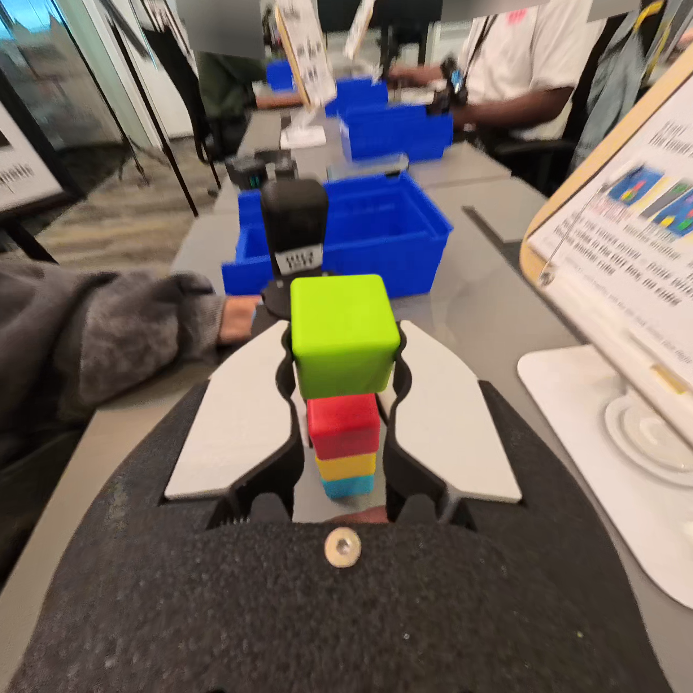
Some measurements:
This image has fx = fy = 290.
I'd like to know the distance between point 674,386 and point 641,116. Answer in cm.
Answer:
About 19.5 cm
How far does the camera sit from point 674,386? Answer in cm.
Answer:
About 15.9 cm
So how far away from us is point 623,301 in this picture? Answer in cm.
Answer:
About 19.1 cm
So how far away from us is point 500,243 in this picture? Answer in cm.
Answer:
About 51.1 cm
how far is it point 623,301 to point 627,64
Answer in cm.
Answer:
About 120.7 cm
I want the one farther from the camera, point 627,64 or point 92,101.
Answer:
Point 92,101
